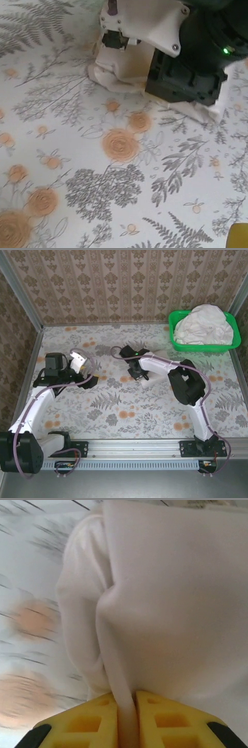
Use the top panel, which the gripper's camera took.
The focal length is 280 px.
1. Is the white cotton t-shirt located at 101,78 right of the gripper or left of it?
Confirmed: right.
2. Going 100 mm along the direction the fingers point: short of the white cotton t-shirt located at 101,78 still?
Yes
